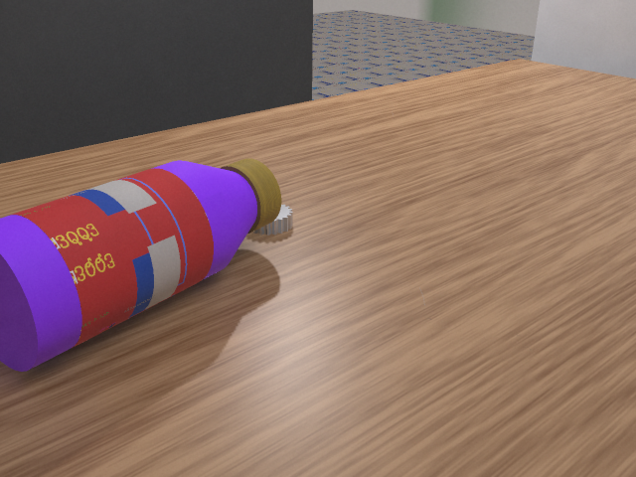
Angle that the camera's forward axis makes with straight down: 65 degrees
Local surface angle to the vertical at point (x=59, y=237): 57 degrees
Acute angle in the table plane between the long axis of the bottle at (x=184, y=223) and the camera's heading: 37 degrees
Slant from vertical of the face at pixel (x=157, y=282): 11 degrees
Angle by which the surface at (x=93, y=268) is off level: 66 degrees
